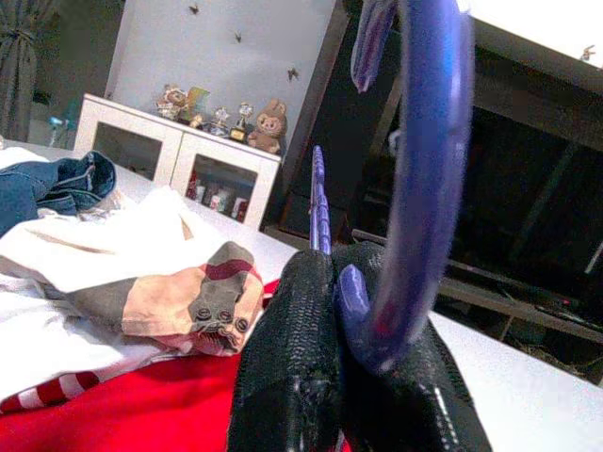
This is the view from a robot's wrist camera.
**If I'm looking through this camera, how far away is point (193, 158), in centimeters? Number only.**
144

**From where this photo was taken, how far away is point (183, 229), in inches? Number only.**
15

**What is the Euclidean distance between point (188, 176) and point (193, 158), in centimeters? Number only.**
7

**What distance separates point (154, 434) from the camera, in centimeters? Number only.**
23

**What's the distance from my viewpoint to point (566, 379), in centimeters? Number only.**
65

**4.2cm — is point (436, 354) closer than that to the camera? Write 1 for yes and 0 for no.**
0

